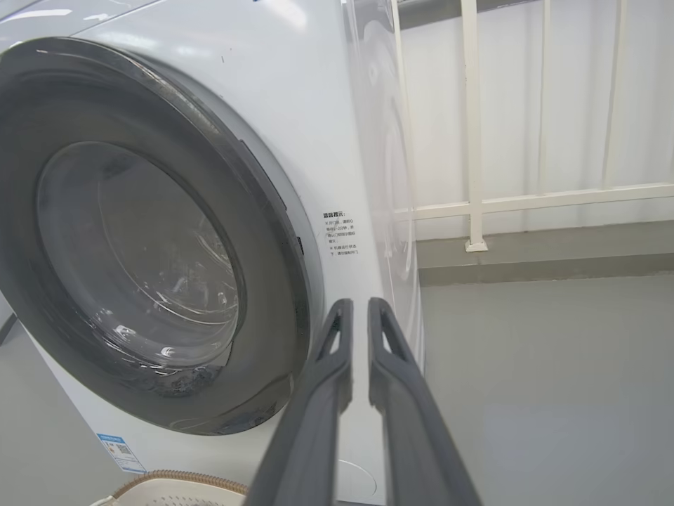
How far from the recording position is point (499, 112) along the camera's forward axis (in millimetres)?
929

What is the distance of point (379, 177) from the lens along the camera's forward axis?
13.80 inches

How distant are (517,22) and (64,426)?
1476 millimetres

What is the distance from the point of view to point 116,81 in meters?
0.278

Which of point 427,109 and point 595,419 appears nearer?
point 595,419

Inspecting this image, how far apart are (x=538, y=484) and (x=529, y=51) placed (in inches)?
37.54

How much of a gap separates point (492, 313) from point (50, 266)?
903mm

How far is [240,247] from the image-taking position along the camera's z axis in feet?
1.050

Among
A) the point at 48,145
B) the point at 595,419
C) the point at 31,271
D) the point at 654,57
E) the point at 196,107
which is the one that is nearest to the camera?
the point at 196,107

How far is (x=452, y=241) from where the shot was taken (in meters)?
1.145

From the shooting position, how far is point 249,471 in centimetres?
51.3

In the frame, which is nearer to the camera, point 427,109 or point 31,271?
point 31,271

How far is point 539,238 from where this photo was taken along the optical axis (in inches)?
42.26

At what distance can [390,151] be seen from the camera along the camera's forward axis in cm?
42.3

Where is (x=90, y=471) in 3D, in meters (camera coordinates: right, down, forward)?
(-0.484, 0.428, 0.667)

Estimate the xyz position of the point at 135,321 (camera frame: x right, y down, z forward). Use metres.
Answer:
(-0.273, 0.093, 0.472)

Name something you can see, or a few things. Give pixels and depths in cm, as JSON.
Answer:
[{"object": "door", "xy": [139, 261], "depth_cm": 45.2}, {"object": "white railing", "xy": [472, 126], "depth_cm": 91.3}]

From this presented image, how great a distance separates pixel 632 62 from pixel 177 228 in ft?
3.569
